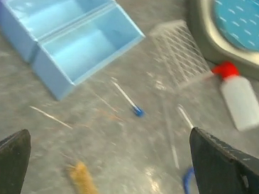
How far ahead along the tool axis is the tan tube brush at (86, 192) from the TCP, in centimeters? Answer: 6.8 centimeters.
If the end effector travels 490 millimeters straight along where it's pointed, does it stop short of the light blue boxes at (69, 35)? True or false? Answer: False.
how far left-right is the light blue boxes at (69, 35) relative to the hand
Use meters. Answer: Left: 0.066 meters.
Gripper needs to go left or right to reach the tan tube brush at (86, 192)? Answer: Left.
